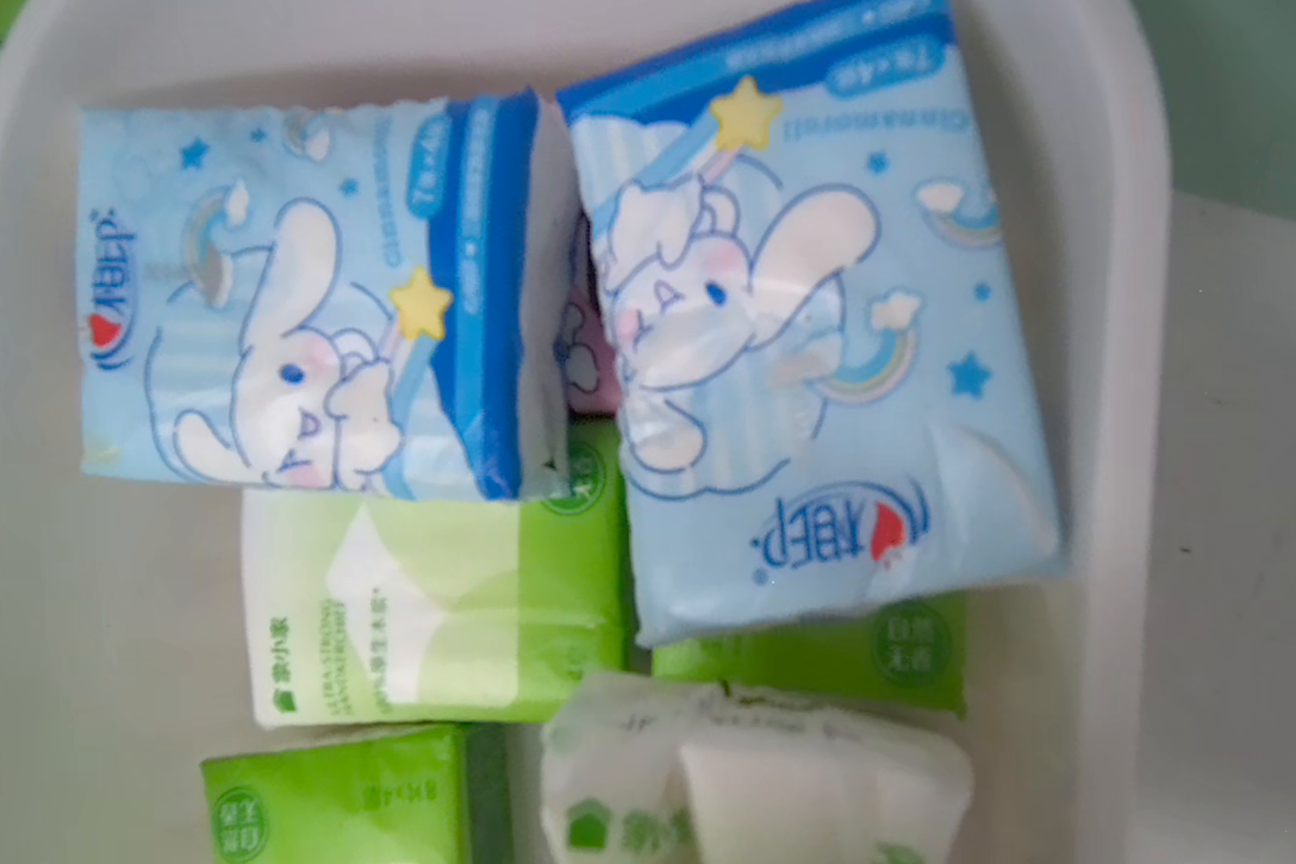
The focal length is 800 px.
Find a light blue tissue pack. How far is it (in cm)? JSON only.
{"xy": [834, 436], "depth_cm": 9.6}
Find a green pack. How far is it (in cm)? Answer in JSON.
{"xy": [365, 833], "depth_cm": 13.7}
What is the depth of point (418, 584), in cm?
13.9
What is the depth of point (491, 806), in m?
0.14
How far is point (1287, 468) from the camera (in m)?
0.14
